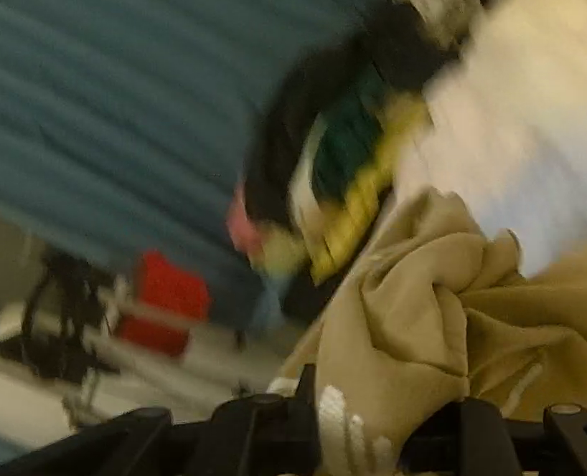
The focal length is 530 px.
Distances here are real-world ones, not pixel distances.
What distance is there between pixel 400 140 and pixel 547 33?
0.64 m

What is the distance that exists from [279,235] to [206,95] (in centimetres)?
46.6

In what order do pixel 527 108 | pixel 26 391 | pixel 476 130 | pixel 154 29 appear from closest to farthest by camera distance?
pixel 527 108 → pixel 476 130 → pixel 154 29 → pixel 26 391

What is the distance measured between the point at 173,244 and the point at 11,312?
0.54m

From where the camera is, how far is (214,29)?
139.2 centimetres

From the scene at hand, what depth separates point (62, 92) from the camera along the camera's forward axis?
53.97 inches

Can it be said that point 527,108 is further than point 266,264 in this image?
No

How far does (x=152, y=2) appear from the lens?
1338 millimetres

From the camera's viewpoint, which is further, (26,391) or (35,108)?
(26,391)

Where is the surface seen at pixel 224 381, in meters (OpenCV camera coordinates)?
(-0.167, 0.338, 1.233)

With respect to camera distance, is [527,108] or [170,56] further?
[170,56]

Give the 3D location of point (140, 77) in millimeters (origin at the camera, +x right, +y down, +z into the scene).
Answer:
(-433, -446, 1403)

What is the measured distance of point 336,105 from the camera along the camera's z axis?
43.63 inches

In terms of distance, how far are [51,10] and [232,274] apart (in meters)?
0.94

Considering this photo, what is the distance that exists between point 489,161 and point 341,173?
0.69 m

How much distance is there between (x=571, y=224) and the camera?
1.088ft

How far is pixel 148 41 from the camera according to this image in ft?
4.50

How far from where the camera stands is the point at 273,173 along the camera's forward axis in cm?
116.8

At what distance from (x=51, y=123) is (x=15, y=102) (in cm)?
13.1

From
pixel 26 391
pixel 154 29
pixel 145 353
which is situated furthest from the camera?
pixel 26 391

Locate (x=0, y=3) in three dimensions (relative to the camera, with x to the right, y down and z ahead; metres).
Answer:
(-0.848, -0.660, 1.245)

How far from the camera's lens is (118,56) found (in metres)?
1.37

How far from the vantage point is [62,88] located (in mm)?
1368
